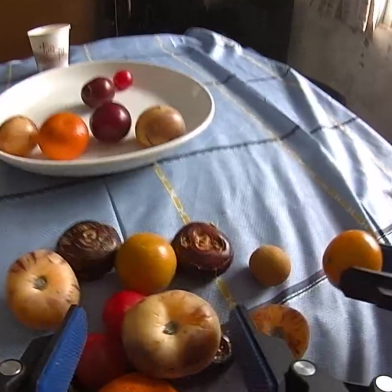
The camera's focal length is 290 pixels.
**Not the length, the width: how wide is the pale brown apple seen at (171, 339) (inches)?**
1.8 inches

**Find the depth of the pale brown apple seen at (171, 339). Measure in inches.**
4.8 inches

